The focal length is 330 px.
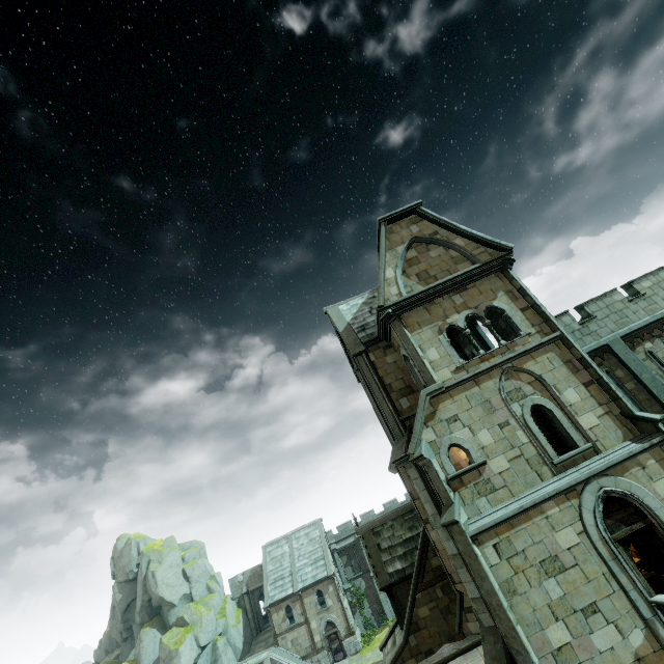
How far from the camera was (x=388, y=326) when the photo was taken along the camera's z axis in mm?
15367

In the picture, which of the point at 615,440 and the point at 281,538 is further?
the point at 281,538

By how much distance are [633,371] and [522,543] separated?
9.70 m

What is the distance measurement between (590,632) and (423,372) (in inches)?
343

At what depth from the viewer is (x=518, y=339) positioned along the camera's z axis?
1360 cm

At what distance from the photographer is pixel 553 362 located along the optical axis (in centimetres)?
1301

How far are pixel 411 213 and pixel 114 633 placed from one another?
7595 centimetres

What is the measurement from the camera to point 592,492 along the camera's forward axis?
10734 mm

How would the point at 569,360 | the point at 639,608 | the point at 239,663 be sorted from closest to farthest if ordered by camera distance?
the point at 639,608, the point at 569,360, the point at 239,663

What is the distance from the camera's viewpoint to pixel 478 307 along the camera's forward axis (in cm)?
1448

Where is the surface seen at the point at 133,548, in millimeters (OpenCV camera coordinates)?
(-28332, 30847, 47344)

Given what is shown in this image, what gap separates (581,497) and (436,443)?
15.2ft

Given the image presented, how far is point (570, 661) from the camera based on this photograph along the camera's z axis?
30.0 feet

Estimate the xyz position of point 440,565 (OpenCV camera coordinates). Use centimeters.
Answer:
(613, 1322, 1877)

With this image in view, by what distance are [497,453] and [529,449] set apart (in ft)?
3.68

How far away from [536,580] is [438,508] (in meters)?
3.66

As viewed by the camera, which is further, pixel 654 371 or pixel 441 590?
pixel 441 590

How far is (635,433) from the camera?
11555 mm

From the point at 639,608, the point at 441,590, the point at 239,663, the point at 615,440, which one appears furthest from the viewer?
the point at 239,663

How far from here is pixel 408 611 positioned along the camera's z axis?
17.8m

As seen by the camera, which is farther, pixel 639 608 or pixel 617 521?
pixel 617 521

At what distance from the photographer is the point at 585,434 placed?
11.8 metres

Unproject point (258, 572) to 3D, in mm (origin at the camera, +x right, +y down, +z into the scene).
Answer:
(-9825, 32261, 44594)
